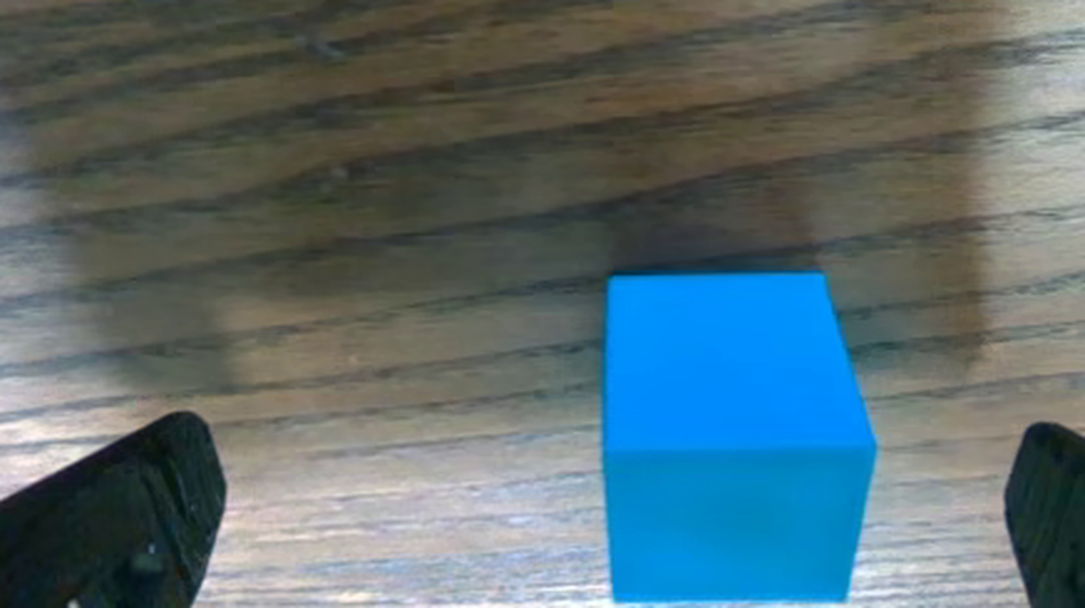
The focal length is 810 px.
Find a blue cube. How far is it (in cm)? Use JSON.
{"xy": [736, 430], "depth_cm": 7.6}
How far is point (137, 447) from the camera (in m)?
0.084
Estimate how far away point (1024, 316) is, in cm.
9.8
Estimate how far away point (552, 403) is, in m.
0.107
